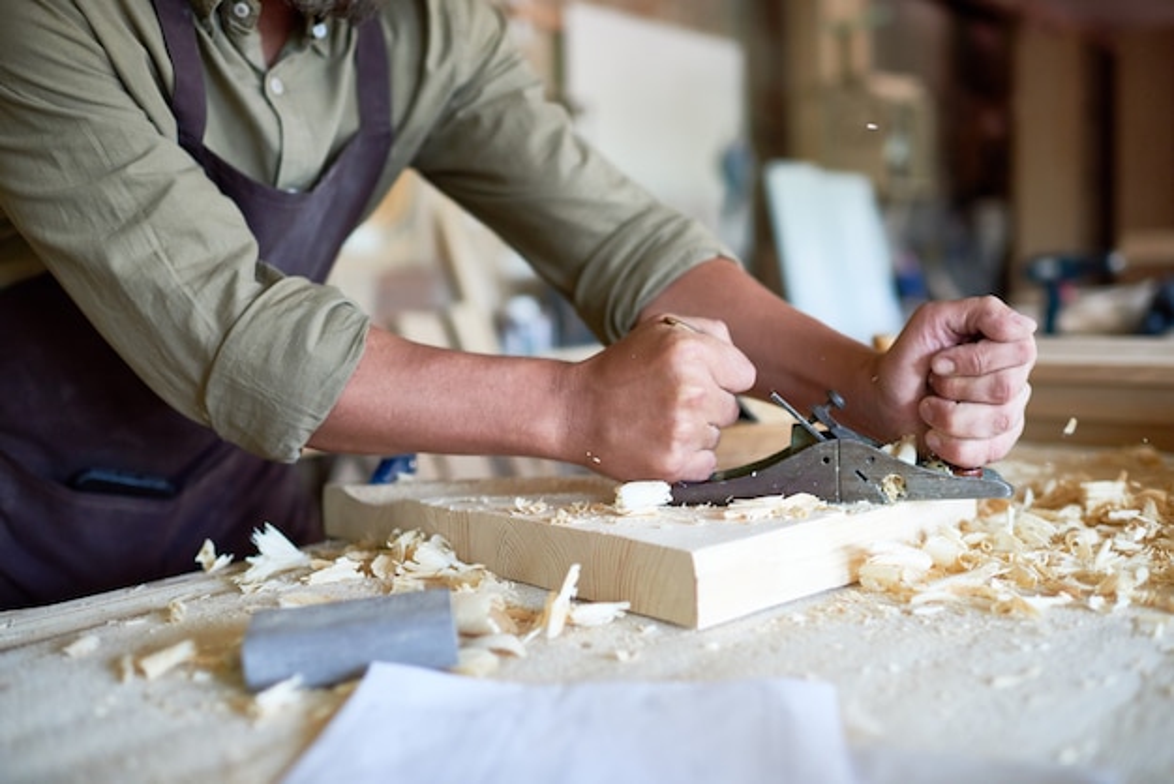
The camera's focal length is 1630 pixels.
Need to know how much deeper point <19, 349> is than point <60, 205>.

~206 mm

Camera distance of the wooden plank at <634, 550>?

~1018 mm

What's the distance to the gray metal tool at <841, 471> from the camera position?

~1120 mm

How far into the scene is point <646, 406>, counting from the camera?

~1097 mm

So how far away from us is point <227, 229> in this picture?

~1096 mm

